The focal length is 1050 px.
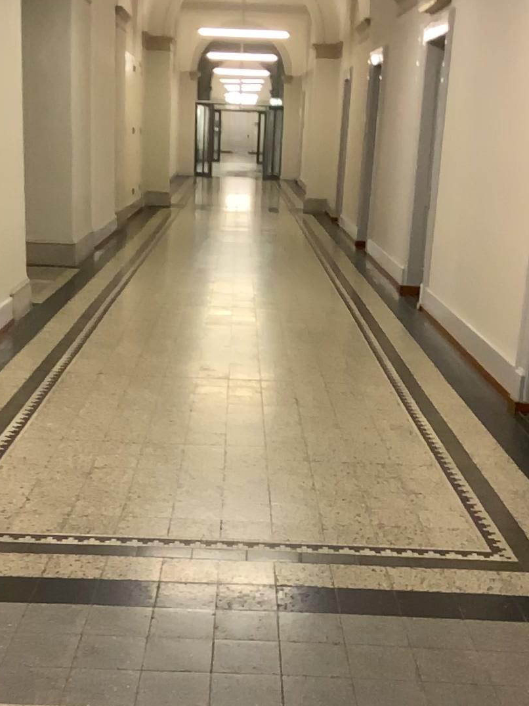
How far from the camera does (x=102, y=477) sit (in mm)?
4607

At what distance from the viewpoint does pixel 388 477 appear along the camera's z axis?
4.74 metres

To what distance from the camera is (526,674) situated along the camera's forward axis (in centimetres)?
304

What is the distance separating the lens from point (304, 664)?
120 inches

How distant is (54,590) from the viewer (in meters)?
3.47

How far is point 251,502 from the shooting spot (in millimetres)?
4386

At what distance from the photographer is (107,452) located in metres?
4.93

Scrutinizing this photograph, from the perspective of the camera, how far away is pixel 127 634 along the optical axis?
3188 millimetres

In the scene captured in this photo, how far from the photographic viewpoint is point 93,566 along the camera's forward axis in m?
3.68
